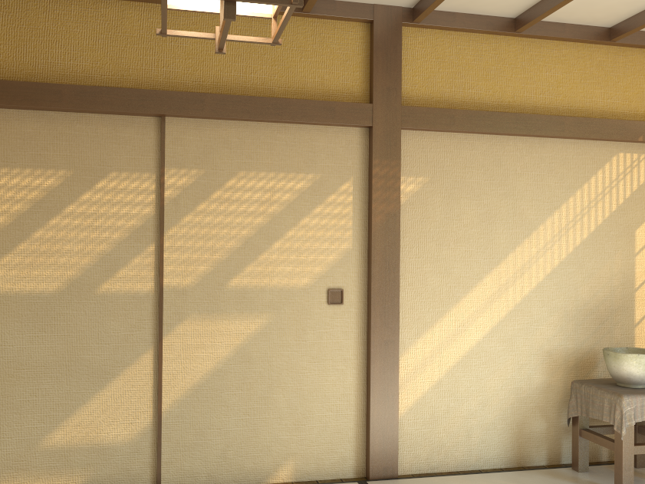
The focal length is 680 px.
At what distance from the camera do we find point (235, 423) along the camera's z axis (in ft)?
13.6

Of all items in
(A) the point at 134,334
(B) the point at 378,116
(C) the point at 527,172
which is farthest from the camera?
(C) the point at 527,172

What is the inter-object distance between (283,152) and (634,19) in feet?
8.06

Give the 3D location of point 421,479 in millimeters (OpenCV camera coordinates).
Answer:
(621, 1492, 4246)

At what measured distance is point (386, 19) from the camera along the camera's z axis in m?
4.32

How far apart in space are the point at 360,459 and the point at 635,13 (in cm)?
338

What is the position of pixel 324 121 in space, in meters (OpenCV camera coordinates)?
(0.01, -0.75, 4.22)

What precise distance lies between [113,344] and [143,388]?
1.05 ft

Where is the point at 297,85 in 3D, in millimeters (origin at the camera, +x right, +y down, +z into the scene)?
(-153, -976, 4262)

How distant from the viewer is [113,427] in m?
4.00

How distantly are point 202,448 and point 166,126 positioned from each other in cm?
194

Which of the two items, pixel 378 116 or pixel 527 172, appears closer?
pixel 378 116

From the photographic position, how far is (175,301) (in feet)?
13.4

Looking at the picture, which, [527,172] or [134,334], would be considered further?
[527,172]

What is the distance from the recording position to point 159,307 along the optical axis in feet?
13.3

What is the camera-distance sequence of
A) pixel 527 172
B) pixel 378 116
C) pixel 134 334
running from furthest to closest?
pixel 527 172, pixel 378 116, pixel 134 334

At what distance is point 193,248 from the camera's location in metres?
4.10

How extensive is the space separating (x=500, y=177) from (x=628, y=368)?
1449mm

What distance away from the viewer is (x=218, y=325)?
4.12m

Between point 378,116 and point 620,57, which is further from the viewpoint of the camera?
point 620,57

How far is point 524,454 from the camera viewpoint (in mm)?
4567

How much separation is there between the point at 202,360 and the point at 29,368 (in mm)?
976

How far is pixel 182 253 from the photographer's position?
4.09m
